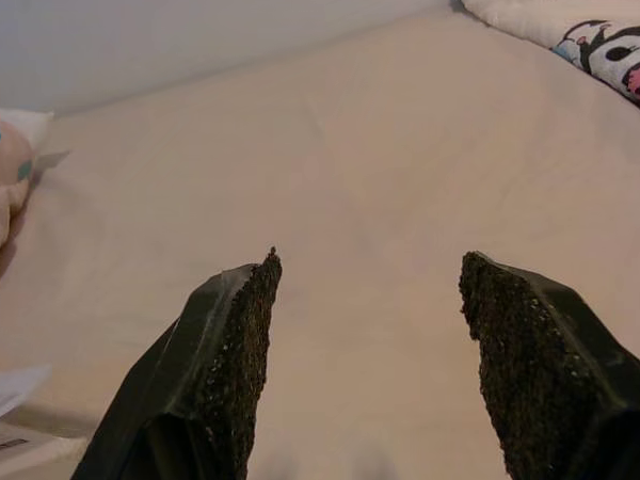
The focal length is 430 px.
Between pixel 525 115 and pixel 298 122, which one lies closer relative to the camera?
pixel 525 115

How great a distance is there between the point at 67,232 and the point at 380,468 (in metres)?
0.425

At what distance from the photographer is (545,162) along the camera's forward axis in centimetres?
40.6

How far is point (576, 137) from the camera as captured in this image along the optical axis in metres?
0.424

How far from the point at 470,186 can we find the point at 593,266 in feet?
0.431

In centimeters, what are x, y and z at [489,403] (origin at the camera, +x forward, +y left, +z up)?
(9.0, -3.5, -3.4)

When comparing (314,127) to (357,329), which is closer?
(357,329)

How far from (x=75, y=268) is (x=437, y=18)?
0.728 meters

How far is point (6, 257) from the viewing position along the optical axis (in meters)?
0.472

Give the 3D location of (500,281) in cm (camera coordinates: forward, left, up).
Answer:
(8.7, -3.6, -0.8)

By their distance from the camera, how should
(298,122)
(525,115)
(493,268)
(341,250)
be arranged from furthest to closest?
(298,122) → (525,115) → (341,250) → (493,268)

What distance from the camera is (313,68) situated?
746 mm

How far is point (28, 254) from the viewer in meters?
0.470

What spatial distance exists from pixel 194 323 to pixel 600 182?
398 millimetres

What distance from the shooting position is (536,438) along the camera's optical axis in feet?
0.235

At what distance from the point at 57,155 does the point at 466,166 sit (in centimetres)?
61.0

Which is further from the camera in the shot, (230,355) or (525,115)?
(525,115)

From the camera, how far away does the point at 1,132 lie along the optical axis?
1.736 feet

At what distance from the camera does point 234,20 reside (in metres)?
0.797

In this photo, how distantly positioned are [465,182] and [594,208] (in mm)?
109

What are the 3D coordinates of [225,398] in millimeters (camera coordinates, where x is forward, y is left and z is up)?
(69, 15, -25)

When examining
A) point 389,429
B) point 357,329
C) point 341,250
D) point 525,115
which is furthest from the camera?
point 525,115

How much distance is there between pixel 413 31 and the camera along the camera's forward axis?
30.50 inches
